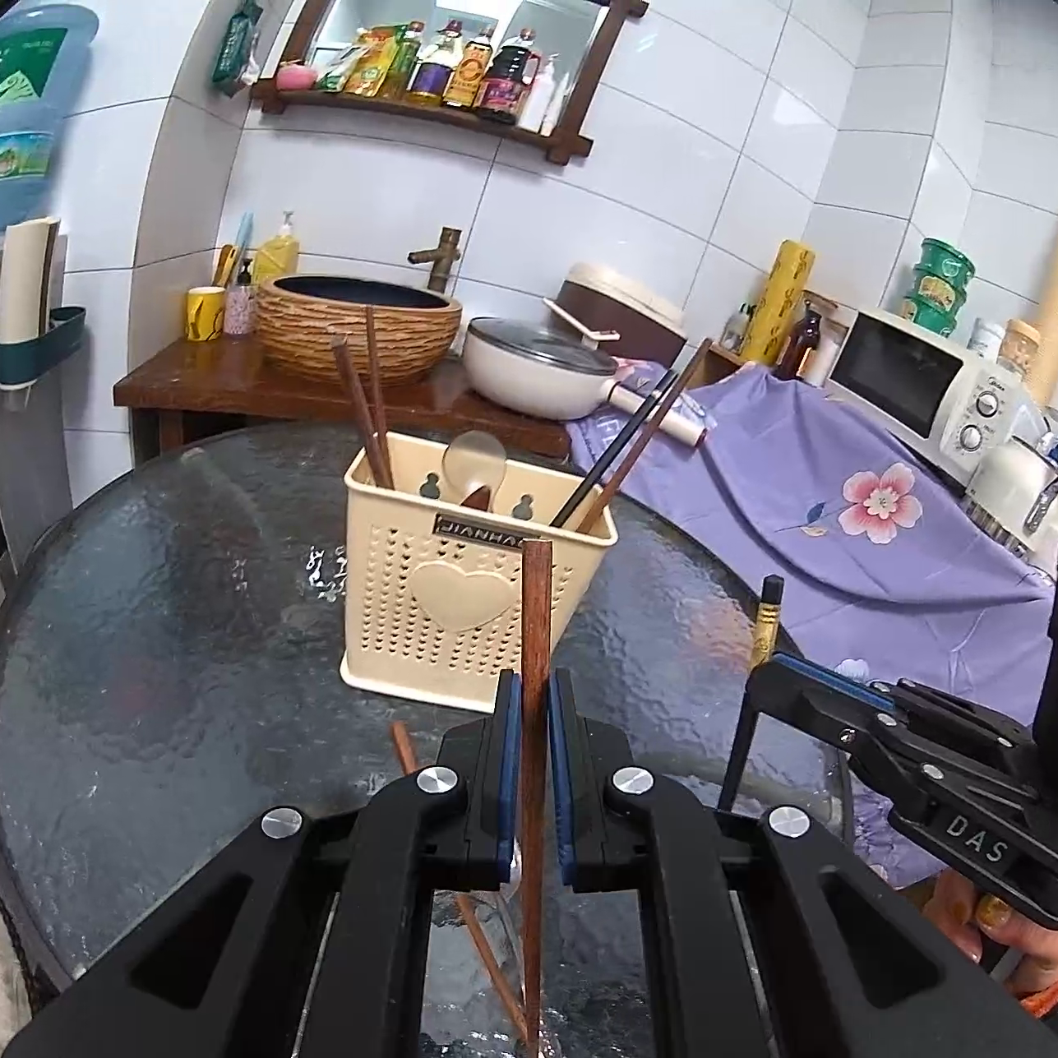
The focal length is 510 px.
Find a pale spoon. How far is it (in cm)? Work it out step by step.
Position in the image: (474, 461)
Endpoints: (443, 467), (506, 464)
Apparent size = √((506 - 443)² + (467 - 464)²) = 63 px
Real size ≈ 3.5 cm
Depth = focal length · real size / apparent size = 510 · 3.5 / 63 = 28.3 cm
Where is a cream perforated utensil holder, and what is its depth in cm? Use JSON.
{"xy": [456, 593], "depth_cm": 27.3}
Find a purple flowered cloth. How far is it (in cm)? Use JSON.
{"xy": [826, 510], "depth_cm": 81.8}
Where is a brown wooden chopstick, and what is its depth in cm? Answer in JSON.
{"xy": [536, 626], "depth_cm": 11.7}
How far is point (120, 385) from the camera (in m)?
0.566
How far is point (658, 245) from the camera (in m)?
1.086
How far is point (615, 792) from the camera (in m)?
0.075
